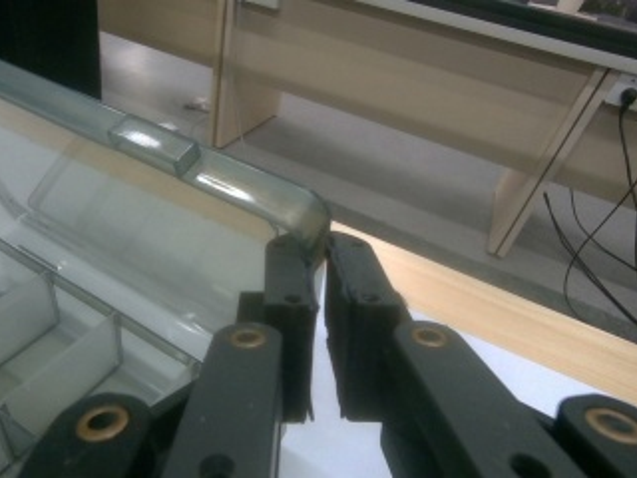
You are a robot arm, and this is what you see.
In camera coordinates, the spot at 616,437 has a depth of 5.6 cm.
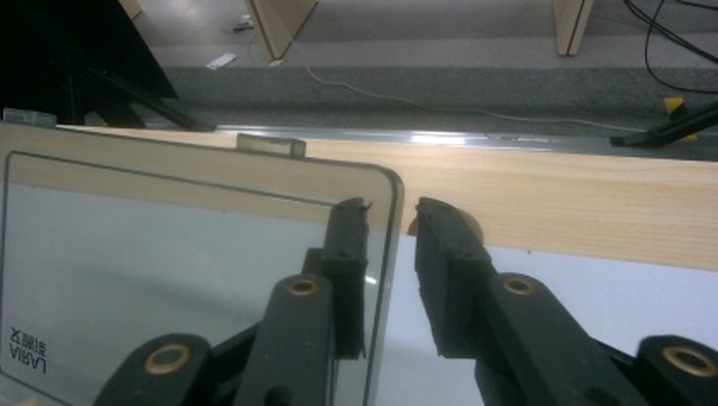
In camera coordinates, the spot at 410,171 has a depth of 28.7 cm.
